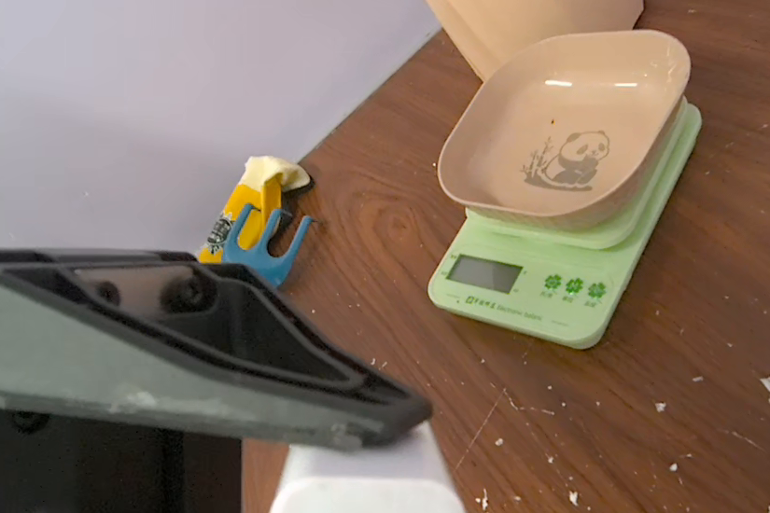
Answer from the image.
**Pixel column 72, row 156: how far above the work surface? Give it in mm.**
Its height is 140 mm.

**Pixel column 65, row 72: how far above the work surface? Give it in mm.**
Its height is 192 mm.

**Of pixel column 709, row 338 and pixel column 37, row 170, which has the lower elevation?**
It's pixel column 709, row 338.

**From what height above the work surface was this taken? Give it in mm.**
It's 325 mm up.

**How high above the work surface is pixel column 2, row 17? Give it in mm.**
It's 250 mm up.

